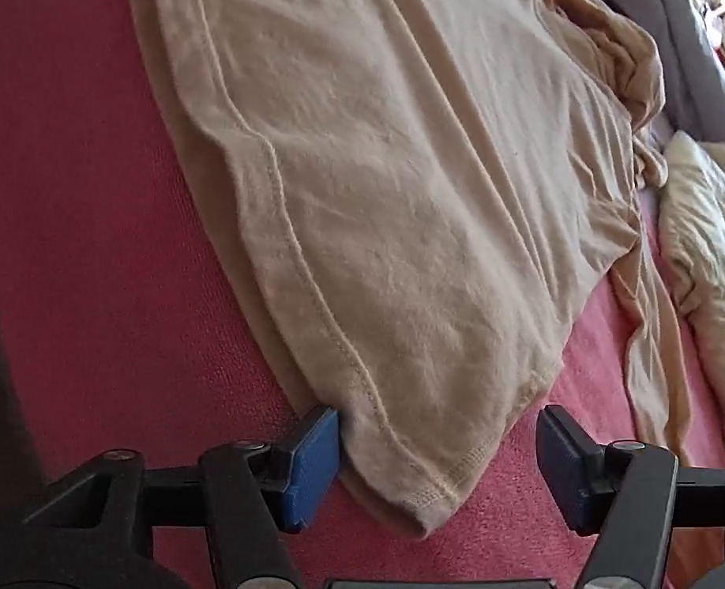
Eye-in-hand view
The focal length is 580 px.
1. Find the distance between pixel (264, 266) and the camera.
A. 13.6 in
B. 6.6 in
B.
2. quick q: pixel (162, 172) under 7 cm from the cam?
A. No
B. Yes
A.
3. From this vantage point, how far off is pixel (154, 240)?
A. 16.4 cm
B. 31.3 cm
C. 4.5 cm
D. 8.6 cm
A.
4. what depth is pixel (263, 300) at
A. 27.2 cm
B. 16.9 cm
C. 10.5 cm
B.
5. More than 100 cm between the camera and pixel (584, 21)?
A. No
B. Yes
A.
